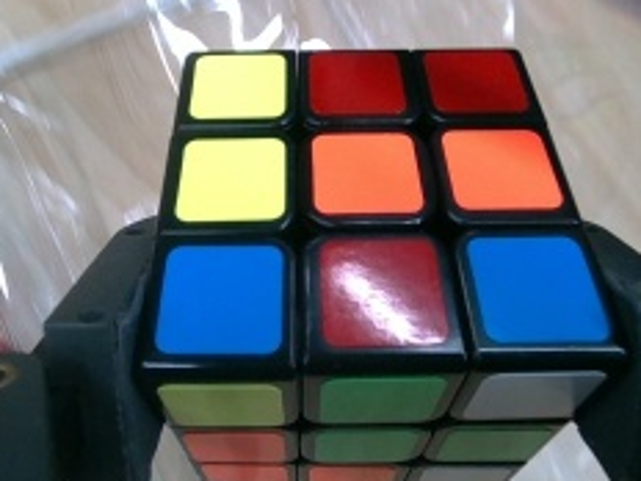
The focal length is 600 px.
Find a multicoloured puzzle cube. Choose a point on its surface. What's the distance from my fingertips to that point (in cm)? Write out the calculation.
Where the fingertips would meet: pixel (350, 256), depth ≈ 11.2 cm
Multicoloured puzzle cube: pixel (379, 335), depth ≈ 7.1 cm
Forward = object depth - fingertip depth = 7.1 - 11.2 = -4.1 cm
Right of the fingertips ≈ 0.0 cm
Down from the fingertips ≈ 0.6 cm
Distance = sqrt(forward^2 + right^2 + down^2) = sqrt((-4.1)^2 + 0.0^2 + 0.6^2) = 4.1 cm
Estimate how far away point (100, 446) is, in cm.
6.8
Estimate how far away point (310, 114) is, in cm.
9.1
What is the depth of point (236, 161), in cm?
8.6
